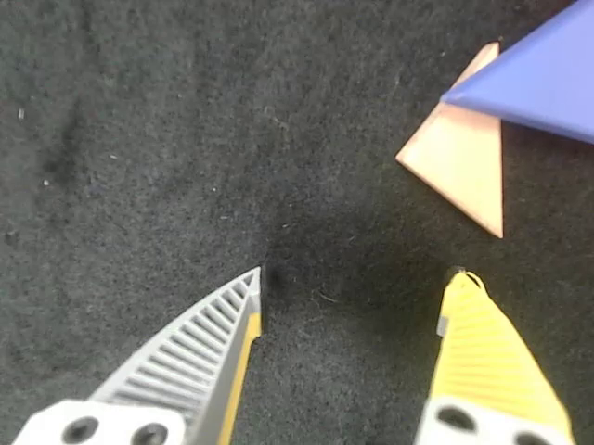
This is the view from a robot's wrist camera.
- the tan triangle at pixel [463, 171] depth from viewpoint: 112 millimetres.
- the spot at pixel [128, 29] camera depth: 110 millimetres.
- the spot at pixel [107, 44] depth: 111 millimetres.
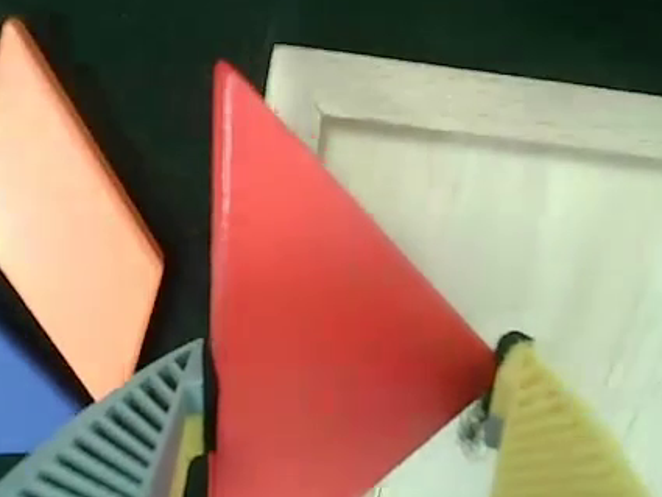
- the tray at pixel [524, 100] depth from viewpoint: 135 millimetres.
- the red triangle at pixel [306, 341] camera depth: 124 millimetres.
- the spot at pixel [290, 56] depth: 126 millimetres.
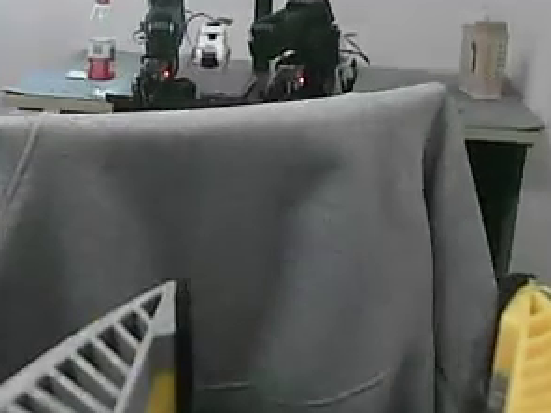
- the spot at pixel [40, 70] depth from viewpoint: 1980 millimetres.
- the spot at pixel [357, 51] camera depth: 2077 millimetres.
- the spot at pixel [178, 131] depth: 605 millimetres.
